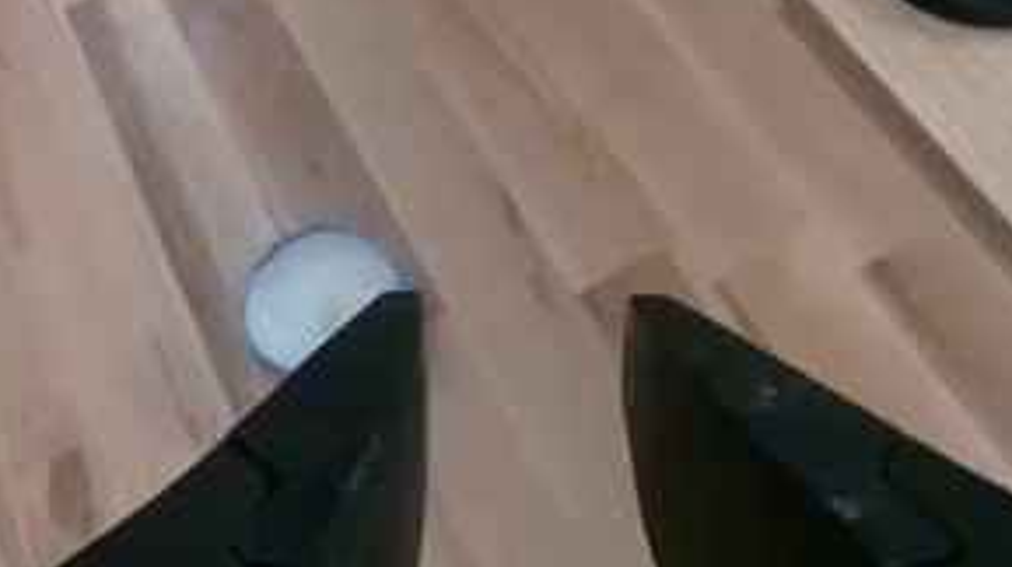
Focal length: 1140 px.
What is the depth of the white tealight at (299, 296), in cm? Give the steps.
True size ≈ 5.3 cm
Edge pixels: (250, 335), (369, 242)
Apparent size = √((369 − 250)² + (335 − 242)²) = 151 px
Depth = focal length × true size ÷ apparent size = 1140 × 5.3 ÷ 151 = 40.0 cm
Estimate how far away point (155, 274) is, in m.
0.458
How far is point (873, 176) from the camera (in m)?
0.427
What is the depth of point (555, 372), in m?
0.410
